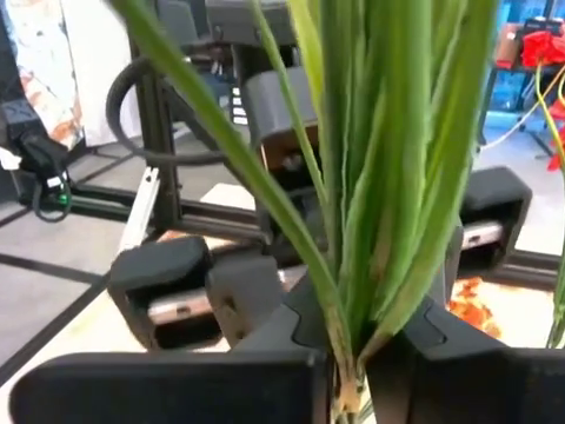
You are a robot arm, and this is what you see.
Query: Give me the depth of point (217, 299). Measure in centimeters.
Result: Around 15.5 centimeters.
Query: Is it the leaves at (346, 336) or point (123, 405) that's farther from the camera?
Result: I'd go with the leaves at (346, 336).
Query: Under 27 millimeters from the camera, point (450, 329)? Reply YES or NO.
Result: NO
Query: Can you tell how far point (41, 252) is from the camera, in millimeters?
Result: About 1965 millimeters.
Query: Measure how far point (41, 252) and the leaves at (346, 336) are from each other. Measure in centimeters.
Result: Around 223.7 centimeters.
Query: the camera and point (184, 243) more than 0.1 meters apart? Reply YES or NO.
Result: YES
